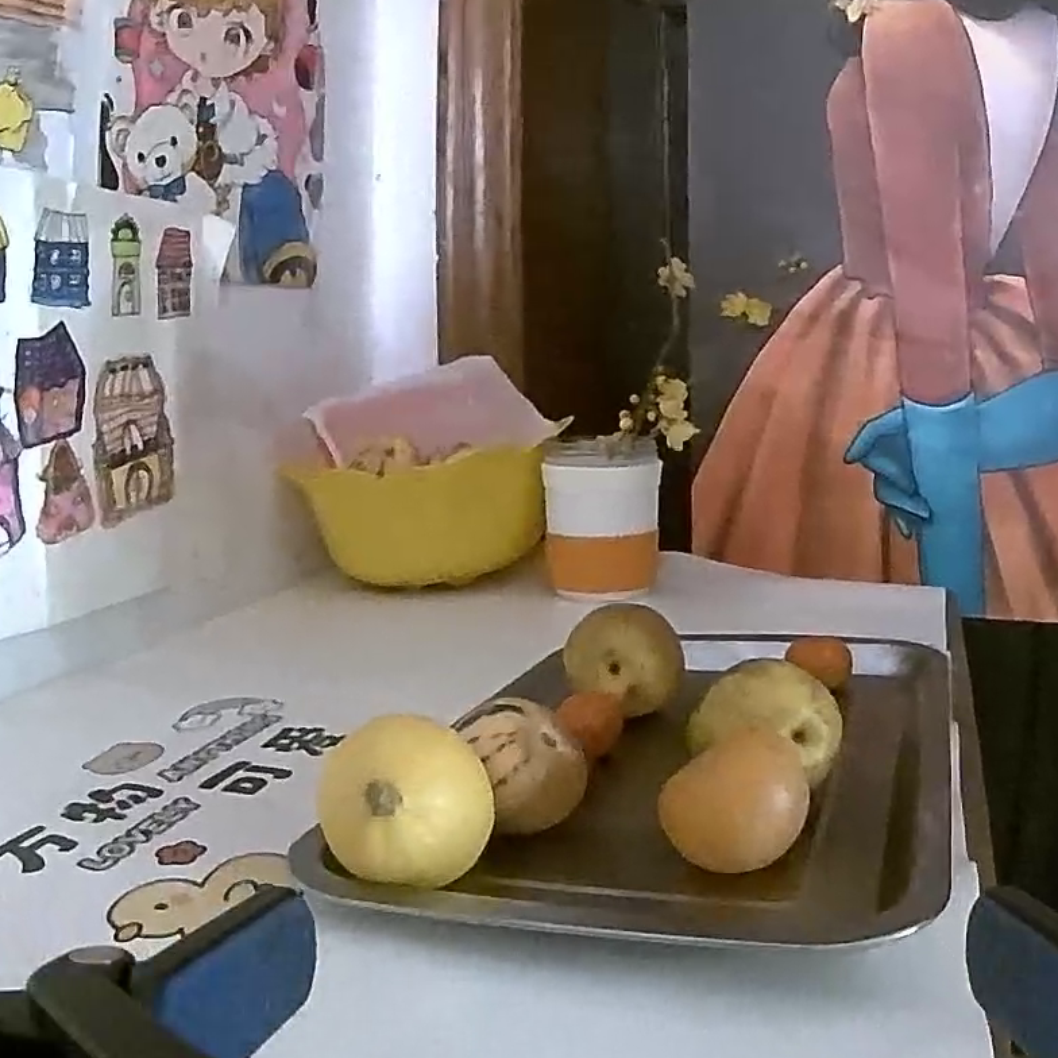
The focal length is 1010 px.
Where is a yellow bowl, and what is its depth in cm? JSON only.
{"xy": [452, 524], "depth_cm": 67.6}
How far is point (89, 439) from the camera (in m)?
0.516
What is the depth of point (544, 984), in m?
0.260
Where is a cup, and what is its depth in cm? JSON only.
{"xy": [602, 487], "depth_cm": 66.2}
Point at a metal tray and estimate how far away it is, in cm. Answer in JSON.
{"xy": [865, 871], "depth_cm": 30.6}
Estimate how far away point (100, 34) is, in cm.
46.4
